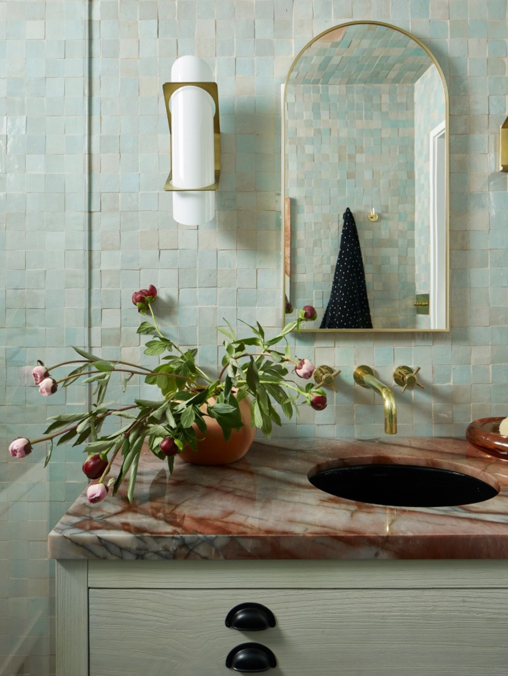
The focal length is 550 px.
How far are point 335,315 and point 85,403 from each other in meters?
0.66

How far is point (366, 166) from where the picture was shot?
133 cm

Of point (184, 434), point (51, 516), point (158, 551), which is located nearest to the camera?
point (158, 551)

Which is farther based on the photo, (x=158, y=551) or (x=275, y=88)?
(x=275, y=88)

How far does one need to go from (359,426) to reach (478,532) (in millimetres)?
577

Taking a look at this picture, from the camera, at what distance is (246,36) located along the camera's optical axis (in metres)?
1.34

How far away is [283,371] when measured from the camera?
108 centimetres

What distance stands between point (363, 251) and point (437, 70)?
0.48 meters

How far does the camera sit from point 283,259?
4.38 feet

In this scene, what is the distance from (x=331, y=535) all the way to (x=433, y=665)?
9.9 inches

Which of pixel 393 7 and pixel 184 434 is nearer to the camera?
pixel 184 434

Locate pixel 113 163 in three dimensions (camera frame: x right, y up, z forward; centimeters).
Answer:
(-35, 43, 135)

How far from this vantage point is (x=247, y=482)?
39.8 inches

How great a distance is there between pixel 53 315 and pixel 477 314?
40.1 inches

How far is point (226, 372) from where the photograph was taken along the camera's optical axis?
128 centimetres

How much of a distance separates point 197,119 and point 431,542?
94 cm

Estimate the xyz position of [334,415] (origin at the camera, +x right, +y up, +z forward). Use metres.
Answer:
(0.20, -0.19, 1.36)

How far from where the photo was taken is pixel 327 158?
4.37ft

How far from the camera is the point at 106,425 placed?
1347 millimetres

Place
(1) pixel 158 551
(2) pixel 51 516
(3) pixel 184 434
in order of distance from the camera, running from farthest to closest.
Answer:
1. (2) pixel 51 516
2. (3) pixel 184 434
3. (1) pixel 158 551

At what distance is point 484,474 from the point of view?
1.07 meters

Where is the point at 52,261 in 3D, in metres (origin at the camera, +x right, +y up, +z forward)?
(-0.43, 0.16, 1.17)

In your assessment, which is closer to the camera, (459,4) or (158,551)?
(158,551)
